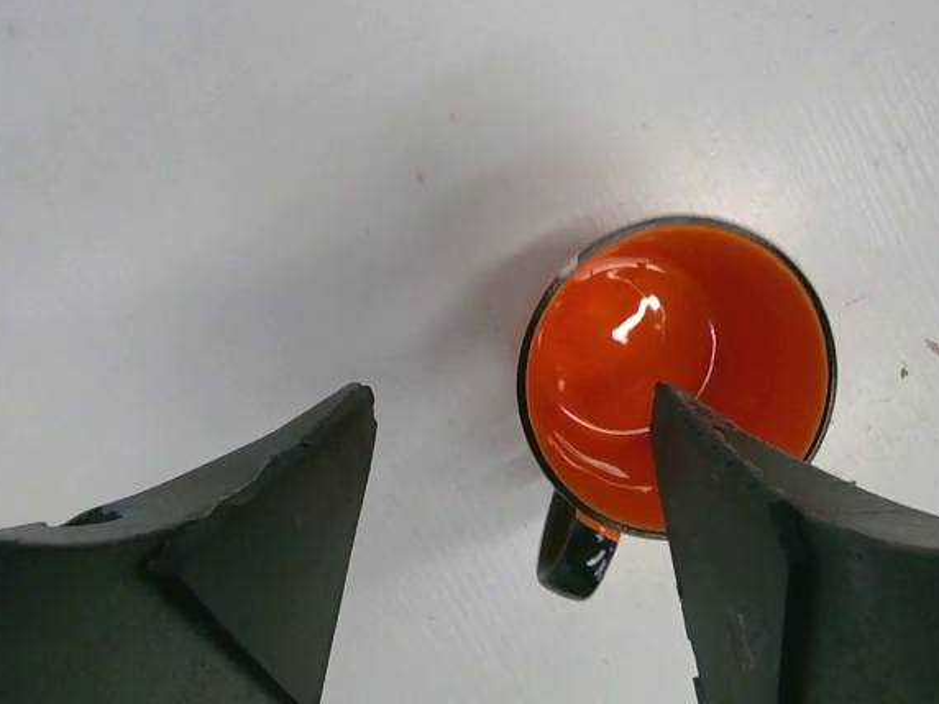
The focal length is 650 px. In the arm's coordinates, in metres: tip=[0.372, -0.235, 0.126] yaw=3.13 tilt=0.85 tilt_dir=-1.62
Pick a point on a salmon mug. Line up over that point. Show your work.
Salmon mug: at (690, 302)
Going straight down, the gripper lands at: (507, 353)
Error right in the image ≈ 0.071 m
Error up in the image ≈ 0.021 m
Image right, in the arm's axes = (cos(yaw), sin(yaw)) = (cos(3.13), sin(3.13)) = (-1.000, 0.012)
Image up, in the arm's axes = (-sin(yaw), cos(yaw)) = (-0.012, -1.000)
Move = error right * image right + error up * image up = 0.071 * (-1.000, 0.012) + 0.021 * (-0.012, -1.000) = (-0.071, -0.020) m
Target = tip + move = (0.372, -0.235) + (-0.071, -0.020) = (0.301, -0.255) m
Length of the move = sqrt((-0.071)^2 + (-0.020)^2) = 0.074 m
Lined up already (within 0.02 m)? 0.074 >= 0.02, so no
